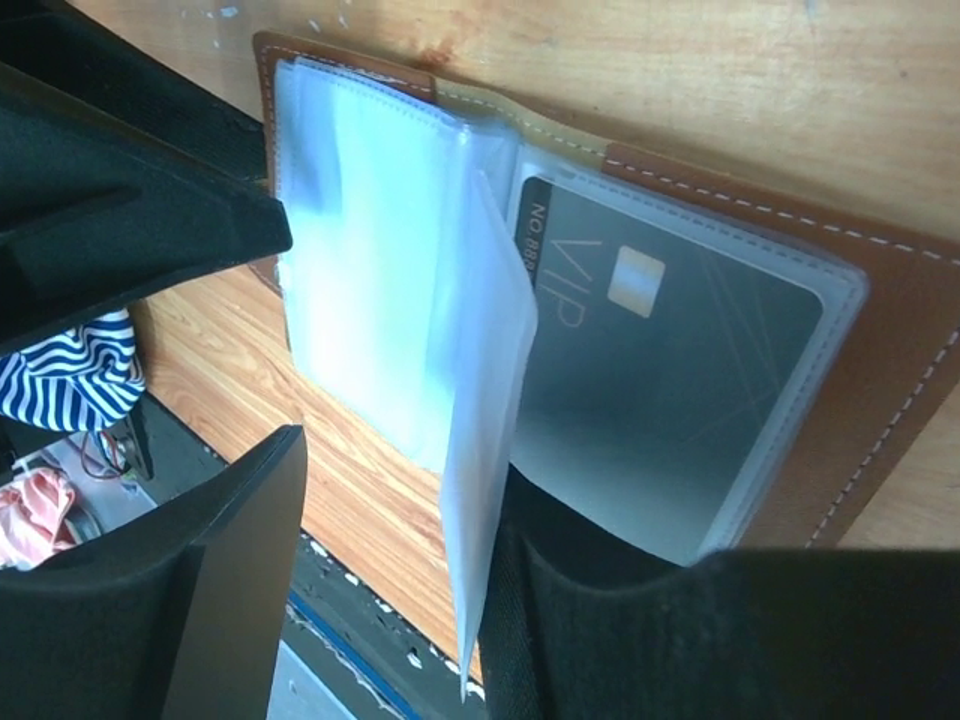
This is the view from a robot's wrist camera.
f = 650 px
(1) How far away is the card holder @ [945, 285] from the hand's fingertips in inches? Use a full sentence.
Solution: Distance from the claw tips to the card holder @ [945, 285] is estimated at 4.1 inches.
